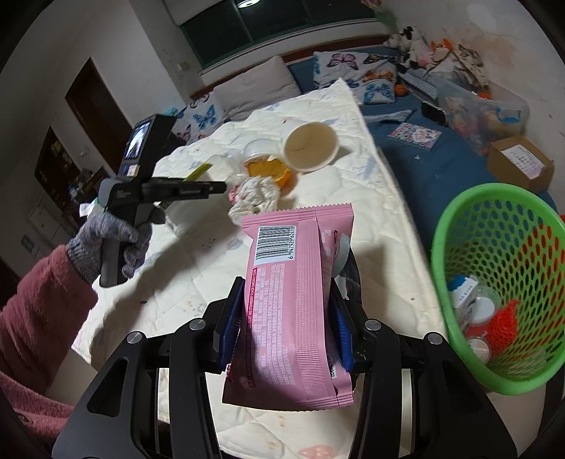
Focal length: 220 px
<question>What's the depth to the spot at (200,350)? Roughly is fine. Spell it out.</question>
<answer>Sixty-six millimetres.</answer>
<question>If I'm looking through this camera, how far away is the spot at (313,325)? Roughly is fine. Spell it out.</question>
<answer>Eighty-two millimetres.</answer>
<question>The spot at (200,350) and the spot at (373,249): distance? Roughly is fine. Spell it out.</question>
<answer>One hundred sixty-two millimetres.</answer>
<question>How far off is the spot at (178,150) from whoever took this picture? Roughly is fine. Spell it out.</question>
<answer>Six hundred seventy-two millimetres.</answer>
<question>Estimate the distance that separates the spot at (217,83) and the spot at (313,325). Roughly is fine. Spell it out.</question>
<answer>Two thousand three hundred seventy millimetres.</answer>
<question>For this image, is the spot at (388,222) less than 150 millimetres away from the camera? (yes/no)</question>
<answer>No.</answer>
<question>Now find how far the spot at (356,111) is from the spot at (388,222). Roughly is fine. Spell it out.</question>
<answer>Two hundred seventy-six millimetres.</answer>
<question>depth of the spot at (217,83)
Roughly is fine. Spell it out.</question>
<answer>One thousand seven hundred eighty-four millimetres.</answer>
